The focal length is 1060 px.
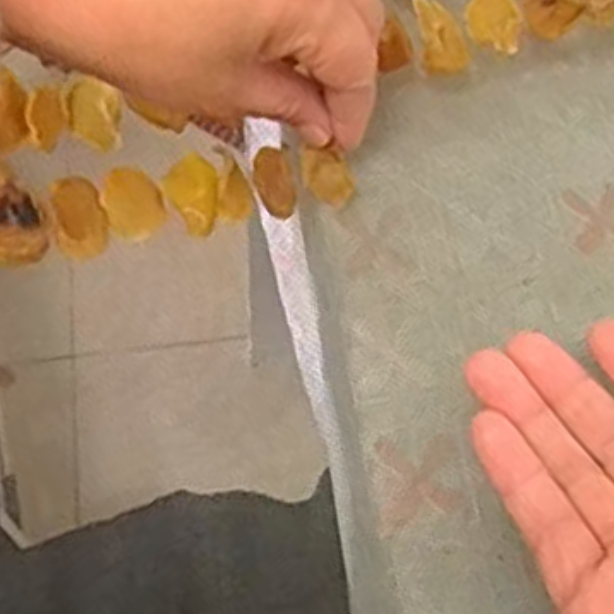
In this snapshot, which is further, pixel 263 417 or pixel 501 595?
pixel 263 417

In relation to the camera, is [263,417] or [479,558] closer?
[479,558]

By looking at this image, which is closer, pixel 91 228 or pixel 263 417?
pixel 91 228

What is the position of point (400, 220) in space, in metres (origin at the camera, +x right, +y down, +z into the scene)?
(0.033, -0.031, 0.375)

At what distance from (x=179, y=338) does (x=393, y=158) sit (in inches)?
32.29

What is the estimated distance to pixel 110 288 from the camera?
3.870ft

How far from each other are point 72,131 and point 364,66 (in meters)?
0.121

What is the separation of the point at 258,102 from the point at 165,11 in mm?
52

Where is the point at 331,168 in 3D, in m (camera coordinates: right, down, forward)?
(0.009, -0.049, 0.373)

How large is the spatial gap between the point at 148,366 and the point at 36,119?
2.639 feet

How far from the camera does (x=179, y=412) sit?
1.179 m

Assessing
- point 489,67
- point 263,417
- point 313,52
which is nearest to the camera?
point 313,52

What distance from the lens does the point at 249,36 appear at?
303mm

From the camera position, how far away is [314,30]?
1.002 feet

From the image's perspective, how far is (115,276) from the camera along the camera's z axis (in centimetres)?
117.7

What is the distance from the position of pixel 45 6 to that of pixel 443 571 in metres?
0.196

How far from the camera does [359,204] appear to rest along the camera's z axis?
1.231 ft

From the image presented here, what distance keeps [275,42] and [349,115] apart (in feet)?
0.173

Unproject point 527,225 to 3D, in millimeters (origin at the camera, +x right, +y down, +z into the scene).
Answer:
(79, -29, 377)

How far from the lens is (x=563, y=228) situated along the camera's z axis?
37.6 centimetres

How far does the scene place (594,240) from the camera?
374mm

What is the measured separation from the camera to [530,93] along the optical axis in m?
0.408

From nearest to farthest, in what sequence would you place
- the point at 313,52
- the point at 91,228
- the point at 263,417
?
the point at 313,52 < the point at 91,228 < the point at 263,417
